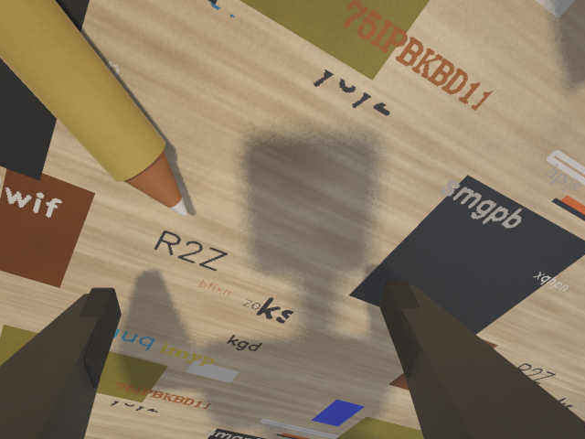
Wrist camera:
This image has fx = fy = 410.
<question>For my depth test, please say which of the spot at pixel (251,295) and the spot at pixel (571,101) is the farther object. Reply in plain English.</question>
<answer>Between the spot at pixel (571,101) and the spot at pixel (251,295), the one that lies farther from the camera is the spot at pixel (251,295).</answer>
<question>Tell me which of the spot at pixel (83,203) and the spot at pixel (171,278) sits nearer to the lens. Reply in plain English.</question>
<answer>Of the spot at pixel (83,203) and the spot at pixel (171,278), the camera is closer to the spot at pixel (83,203).</answer>
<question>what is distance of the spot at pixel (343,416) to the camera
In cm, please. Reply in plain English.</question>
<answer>The picture puts the spot at pixel (343,416) at a depth of 22.0 centimeters.</answer>
